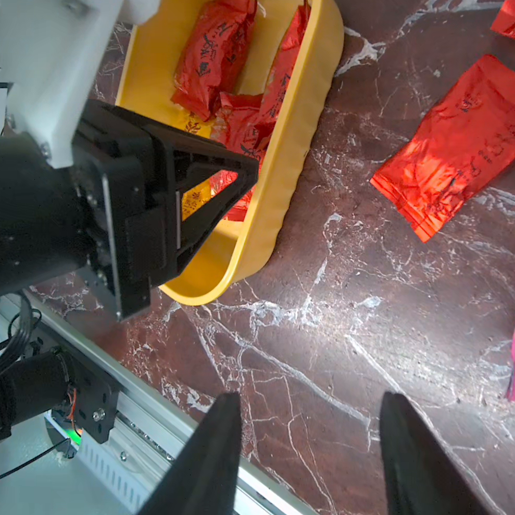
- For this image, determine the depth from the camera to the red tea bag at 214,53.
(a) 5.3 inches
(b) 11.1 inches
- b
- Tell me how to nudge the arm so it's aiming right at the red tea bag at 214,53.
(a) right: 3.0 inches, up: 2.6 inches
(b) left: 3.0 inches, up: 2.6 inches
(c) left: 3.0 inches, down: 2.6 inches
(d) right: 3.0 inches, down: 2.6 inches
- b
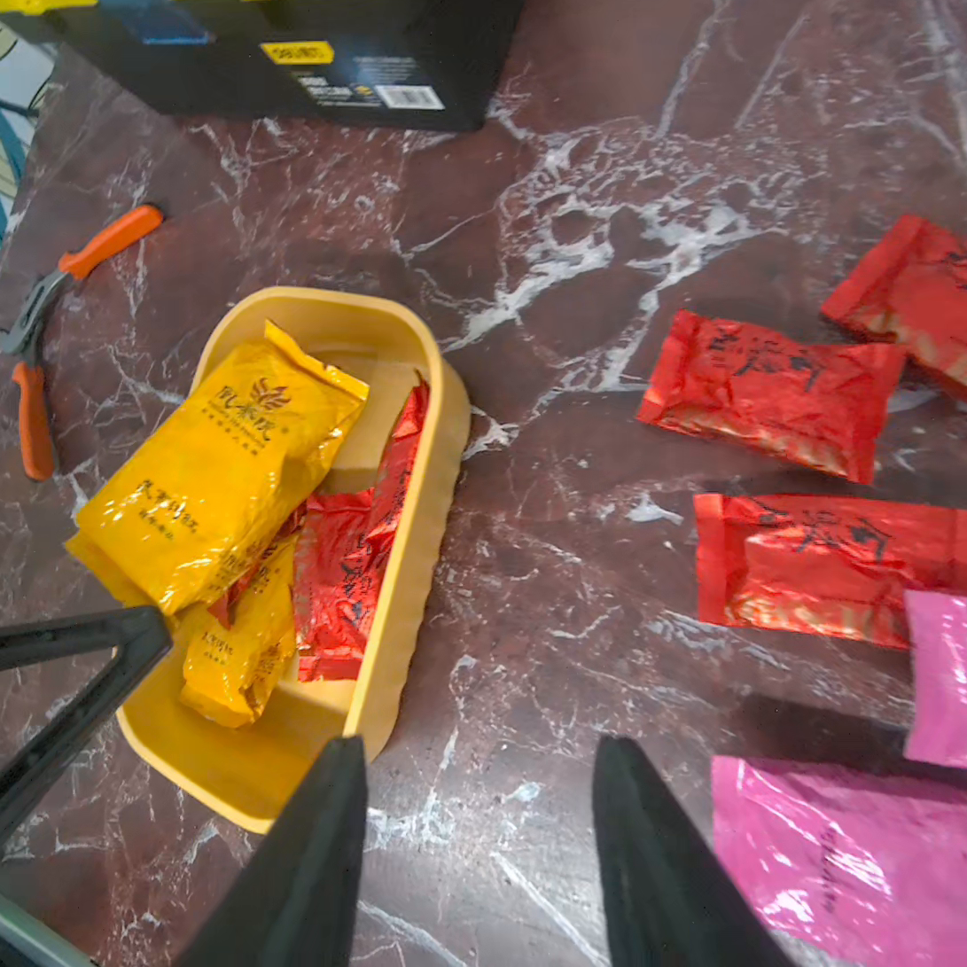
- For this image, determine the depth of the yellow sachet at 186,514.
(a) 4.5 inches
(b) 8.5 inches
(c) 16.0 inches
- b
